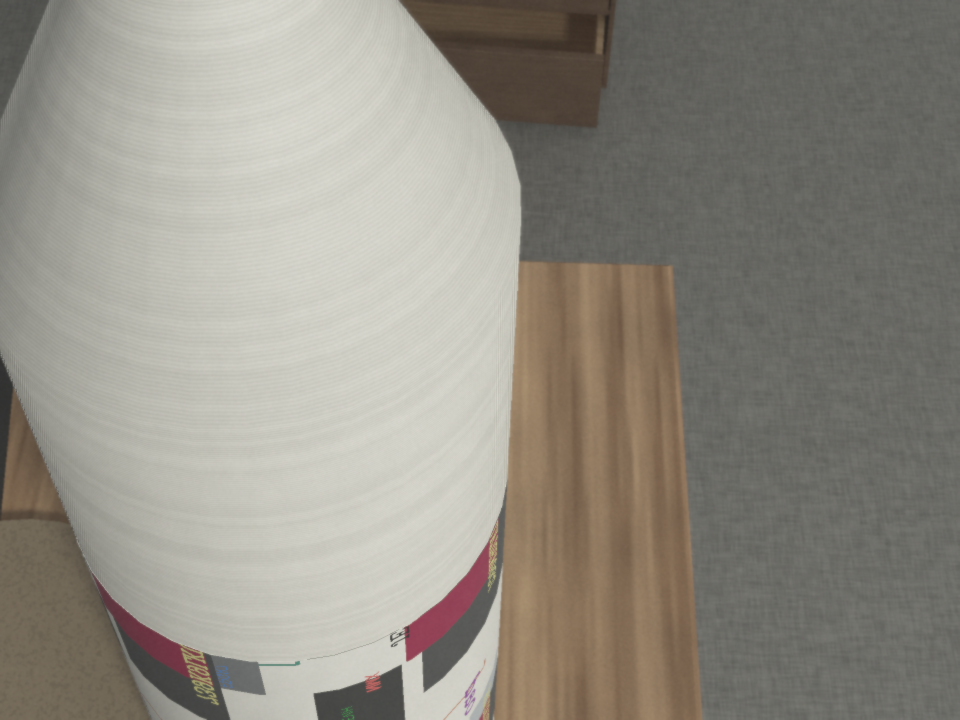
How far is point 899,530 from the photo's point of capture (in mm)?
1557

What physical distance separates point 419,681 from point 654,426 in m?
0.207

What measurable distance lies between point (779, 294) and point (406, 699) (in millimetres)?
1488

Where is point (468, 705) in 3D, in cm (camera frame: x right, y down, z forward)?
(-0.3, 7.9, 34.0)

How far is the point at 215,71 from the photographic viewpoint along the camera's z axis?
0.190 m

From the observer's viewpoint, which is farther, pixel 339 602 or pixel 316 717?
pixel 316 717

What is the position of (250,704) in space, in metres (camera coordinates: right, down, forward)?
(-0.045, 0.067, 0.292)

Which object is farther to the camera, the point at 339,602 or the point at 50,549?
the point at 50,549

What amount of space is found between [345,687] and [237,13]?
0.147m

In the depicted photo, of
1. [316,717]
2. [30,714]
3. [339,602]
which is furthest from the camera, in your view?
[30,714]

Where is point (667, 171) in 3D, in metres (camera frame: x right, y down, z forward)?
(0.233, -0.234, 1.855)

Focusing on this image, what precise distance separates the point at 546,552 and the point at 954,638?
1136 mm

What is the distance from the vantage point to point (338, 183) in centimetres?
20.2

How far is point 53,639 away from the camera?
17.34 inches

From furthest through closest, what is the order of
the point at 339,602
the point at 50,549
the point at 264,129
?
the point at 50,549 > the point at 339,602 > the point at 264,129

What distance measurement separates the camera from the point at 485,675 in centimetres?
34.4

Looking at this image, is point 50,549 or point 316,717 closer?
point 316,717

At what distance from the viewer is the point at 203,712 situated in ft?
0.993

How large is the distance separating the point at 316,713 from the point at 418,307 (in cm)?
11.4

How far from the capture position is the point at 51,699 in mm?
429

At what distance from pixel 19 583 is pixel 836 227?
4.875ft

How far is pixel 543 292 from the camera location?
52.6cm

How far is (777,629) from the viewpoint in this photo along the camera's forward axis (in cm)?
148.8
